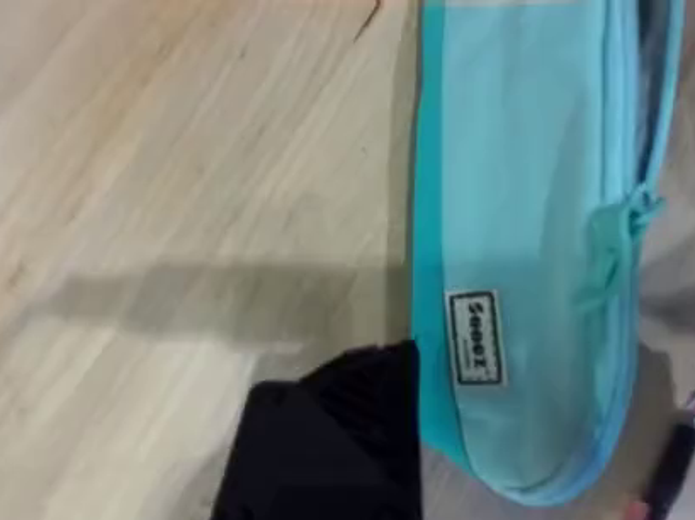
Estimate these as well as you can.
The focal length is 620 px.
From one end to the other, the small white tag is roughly 1.3 inches.
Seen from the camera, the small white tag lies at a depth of 8.6 inches.
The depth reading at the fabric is 7.4 inches.
